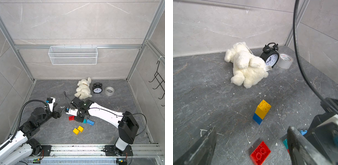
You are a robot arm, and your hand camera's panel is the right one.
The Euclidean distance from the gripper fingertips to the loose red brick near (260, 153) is 21 centimetres.
